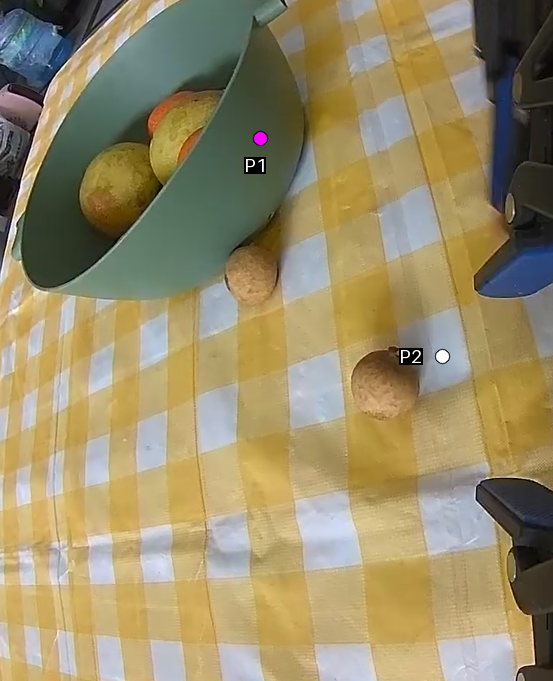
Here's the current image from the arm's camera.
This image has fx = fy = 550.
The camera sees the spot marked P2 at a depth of 8.2 in.
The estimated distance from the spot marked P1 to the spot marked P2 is 5.0 in.
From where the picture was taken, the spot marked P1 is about 9.5 in away.
